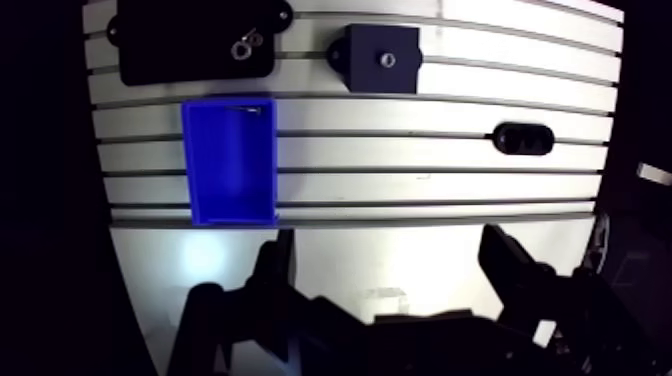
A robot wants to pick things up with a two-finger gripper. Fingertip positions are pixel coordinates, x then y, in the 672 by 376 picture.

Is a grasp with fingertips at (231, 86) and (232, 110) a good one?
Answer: Yes

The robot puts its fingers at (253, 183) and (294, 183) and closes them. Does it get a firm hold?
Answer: Yes

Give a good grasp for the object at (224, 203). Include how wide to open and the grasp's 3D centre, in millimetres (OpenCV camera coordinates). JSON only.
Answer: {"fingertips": [[259, 156], [289, 166]], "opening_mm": 38, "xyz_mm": [-56, -36, 451]}

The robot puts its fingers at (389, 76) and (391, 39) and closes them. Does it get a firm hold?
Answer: No

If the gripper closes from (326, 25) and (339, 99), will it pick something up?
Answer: No

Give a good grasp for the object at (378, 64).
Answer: [[376, 95], [387, 20]]

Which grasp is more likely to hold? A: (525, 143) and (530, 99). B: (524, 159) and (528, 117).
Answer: B

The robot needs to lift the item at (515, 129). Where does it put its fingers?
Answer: [[521, 157], [526, 119]]

